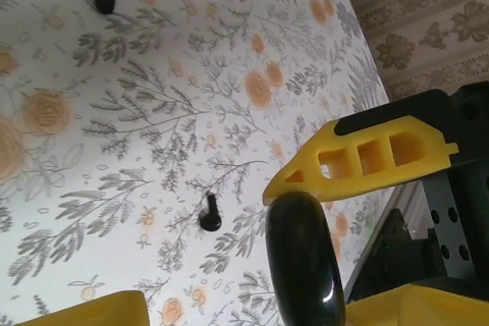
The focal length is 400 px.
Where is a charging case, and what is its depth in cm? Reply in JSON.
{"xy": [306, 268], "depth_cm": 11.3}
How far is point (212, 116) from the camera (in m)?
0.360
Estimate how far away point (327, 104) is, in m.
0.533
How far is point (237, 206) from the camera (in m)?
0.363
